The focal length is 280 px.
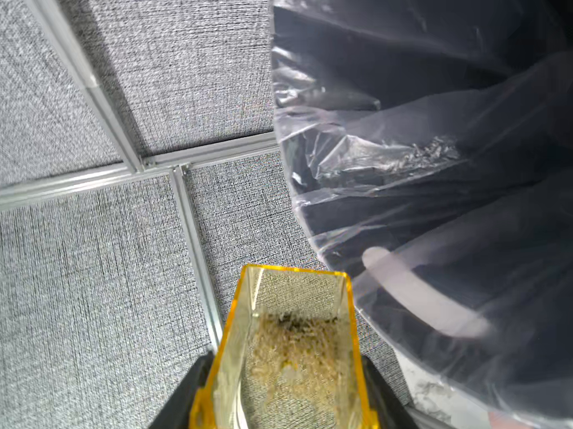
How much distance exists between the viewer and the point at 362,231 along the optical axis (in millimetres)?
196

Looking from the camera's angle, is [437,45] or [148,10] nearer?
[437,45]

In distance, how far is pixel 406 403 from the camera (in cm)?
69.7

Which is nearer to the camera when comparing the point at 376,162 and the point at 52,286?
the point at 376,162

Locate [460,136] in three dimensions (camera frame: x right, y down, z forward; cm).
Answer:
(11.5, -4.8, 18.6)

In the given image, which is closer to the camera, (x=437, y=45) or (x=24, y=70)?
(x=437, y=45)

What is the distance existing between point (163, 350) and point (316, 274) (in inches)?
25.84

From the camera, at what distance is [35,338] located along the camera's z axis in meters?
0.599

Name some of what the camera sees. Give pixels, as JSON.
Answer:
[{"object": "shavings", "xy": [296, 358]}]

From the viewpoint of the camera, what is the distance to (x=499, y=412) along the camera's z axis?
9.9 cm

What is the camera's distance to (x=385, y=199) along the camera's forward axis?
0.198m

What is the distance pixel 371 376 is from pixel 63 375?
76.1 centimetres

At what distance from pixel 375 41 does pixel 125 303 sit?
0.710 metres

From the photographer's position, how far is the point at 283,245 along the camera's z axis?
770mm

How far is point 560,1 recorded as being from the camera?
21.0 centimetres

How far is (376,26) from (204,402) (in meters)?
0.208

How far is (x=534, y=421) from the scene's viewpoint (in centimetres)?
9.2

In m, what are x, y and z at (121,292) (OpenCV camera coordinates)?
(-0.393, 0.174, 0.660)
